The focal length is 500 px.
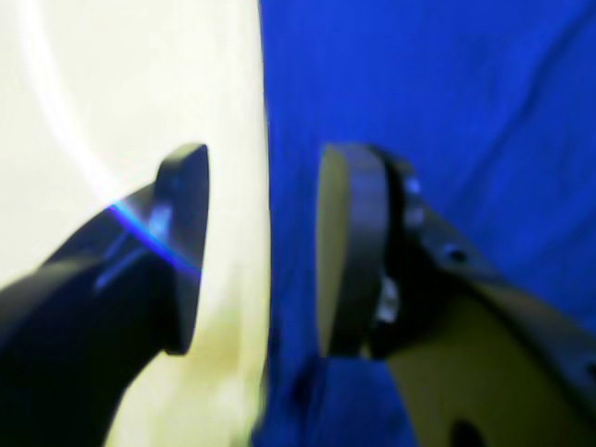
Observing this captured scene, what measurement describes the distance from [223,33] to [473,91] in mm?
141

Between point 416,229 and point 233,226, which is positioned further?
point 233,226

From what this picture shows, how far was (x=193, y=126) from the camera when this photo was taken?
0.220 metres

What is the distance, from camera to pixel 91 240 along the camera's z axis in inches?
3.35

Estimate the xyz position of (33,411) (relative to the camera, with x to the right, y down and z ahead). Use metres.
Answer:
(-0.035, 0.024, 0.065)

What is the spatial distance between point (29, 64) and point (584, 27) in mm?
309

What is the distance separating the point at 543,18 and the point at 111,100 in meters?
0.248

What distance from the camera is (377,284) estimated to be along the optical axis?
0.091 m

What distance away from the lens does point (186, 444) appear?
22.0 cm

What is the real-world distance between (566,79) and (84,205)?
27.7 cm

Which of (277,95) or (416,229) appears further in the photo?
(277,95)

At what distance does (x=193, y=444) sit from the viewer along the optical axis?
221 millimetres

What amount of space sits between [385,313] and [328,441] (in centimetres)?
17.1

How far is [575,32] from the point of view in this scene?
0.301 meters

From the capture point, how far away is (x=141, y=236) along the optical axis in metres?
0.088

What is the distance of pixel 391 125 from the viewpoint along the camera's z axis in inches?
10.05

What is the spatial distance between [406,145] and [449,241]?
177 mm

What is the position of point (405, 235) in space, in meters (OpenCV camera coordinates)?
(0.019, 0.002, 0.089)

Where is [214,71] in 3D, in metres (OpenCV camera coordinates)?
(-0.038, -0.069, 0.223)

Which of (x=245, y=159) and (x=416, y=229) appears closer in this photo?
(x=416, y=229)

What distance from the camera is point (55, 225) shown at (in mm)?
200
